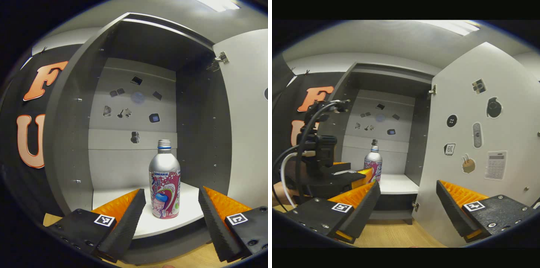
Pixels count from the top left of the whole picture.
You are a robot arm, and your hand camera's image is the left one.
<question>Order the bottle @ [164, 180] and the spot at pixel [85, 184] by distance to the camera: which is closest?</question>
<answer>The bottle @ [164, 180].</answer>
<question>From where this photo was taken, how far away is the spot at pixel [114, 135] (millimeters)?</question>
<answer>Around 437 mm.</answer>
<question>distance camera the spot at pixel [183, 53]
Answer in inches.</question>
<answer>About 14.3 in from the camera.</answer>
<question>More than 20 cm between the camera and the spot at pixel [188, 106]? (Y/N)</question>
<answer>Y</answer>
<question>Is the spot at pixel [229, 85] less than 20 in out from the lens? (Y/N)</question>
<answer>Y</answer>
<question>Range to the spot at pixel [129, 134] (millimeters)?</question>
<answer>The spot at pixel [129, 134] sits about 452 mm away.</answer>
